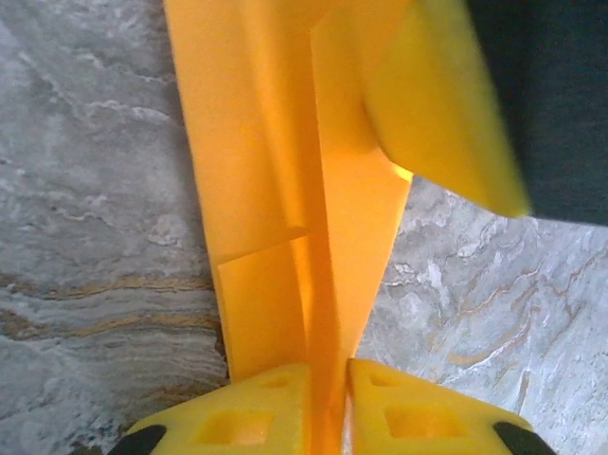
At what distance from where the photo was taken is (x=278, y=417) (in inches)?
2.62

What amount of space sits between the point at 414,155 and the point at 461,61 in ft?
0.076

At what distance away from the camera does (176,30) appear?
80 mm

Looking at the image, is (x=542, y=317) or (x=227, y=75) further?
(x=542, y=317)

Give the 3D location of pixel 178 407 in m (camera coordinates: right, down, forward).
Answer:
(-0.021, 0.030, 0.070)

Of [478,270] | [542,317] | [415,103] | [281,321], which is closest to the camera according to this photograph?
[415,103]

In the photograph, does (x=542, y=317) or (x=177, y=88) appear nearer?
(x=177, y=88)

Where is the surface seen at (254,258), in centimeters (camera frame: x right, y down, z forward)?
(-1.0, 0.6, 8.5)

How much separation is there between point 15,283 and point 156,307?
0.022m

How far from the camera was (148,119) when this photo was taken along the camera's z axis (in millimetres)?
79

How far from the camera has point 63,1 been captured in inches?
2.80

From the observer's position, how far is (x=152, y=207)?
79 mm

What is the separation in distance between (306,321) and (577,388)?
0.534ft

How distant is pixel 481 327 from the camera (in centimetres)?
13.9

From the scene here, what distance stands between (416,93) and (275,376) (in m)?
0.058

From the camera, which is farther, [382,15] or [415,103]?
[382,15]

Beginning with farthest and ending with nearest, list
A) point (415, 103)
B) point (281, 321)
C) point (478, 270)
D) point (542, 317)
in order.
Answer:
point (542, 317)
point (478, 270)
point (281, 321)
point (415, 103)

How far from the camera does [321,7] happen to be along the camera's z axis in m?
0.093

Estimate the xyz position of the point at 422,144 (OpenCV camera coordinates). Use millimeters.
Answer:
(20, -14, 70)

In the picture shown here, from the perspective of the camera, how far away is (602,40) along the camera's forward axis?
4.3 centimetres

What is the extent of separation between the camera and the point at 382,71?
7.1 centimetres
